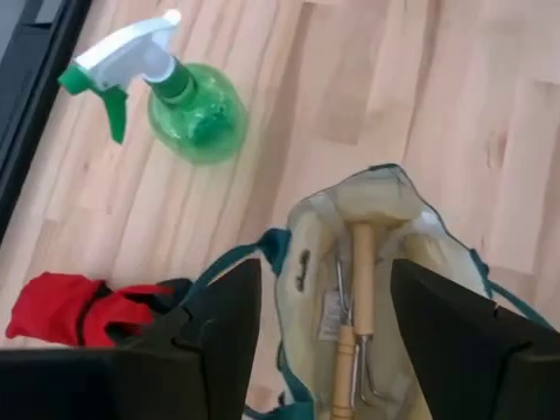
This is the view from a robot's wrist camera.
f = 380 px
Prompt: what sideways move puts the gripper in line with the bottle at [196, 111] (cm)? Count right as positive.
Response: -9.5

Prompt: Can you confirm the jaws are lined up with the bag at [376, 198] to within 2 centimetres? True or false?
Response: False

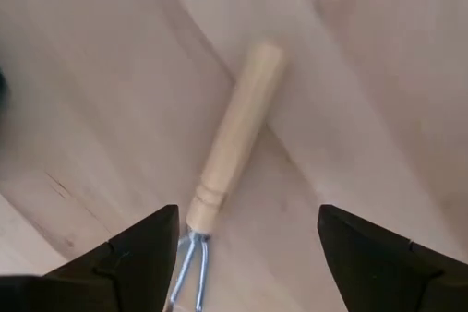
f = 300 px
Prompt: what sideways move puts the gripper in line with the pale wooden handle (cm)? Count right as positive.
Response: -0.2

